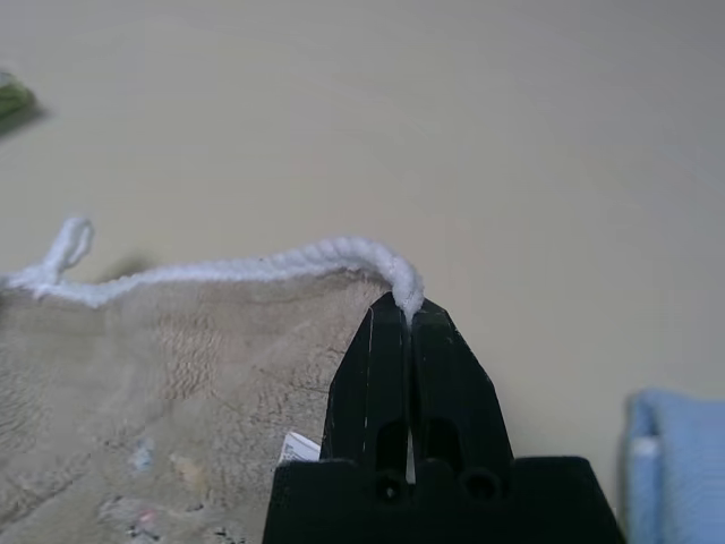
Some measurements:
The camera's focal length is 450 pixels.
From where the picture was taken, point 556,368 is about 261 mm away.
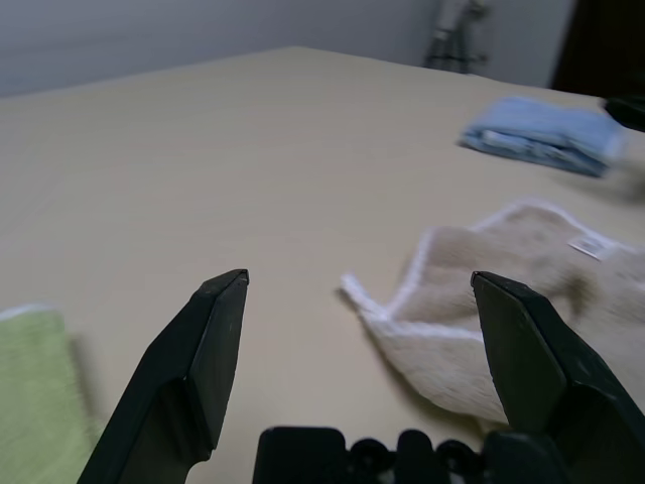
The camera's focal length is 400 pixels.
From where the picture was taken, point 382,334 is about 244 mm away.
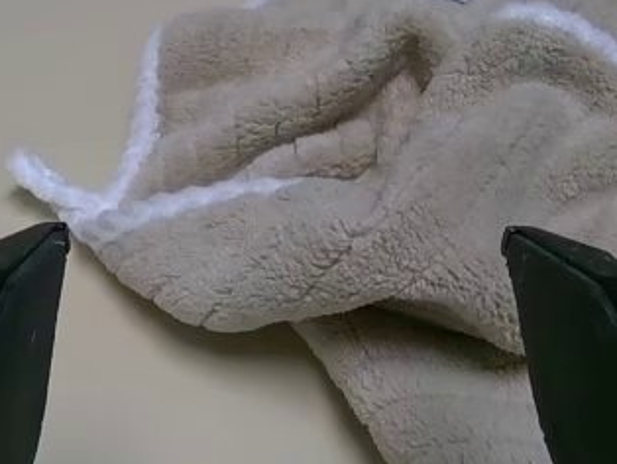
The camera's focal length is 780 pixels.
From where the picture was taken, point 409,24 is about 254 mm away.
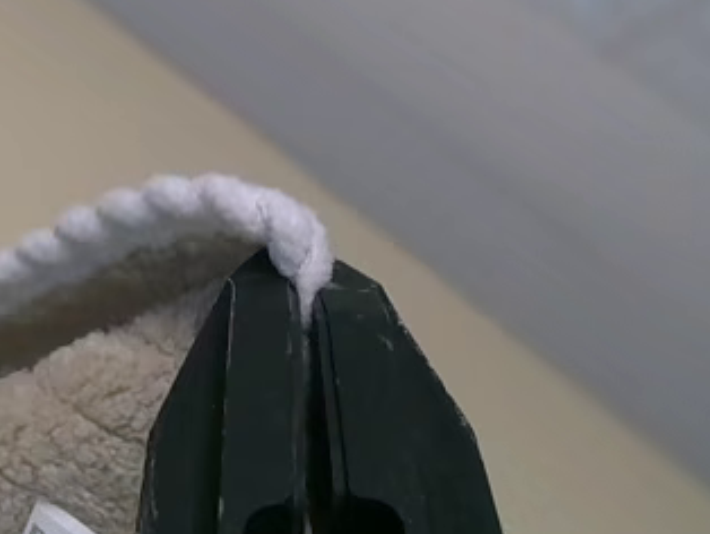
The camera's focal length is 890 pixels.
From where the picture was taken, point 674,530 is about 912 mm away.
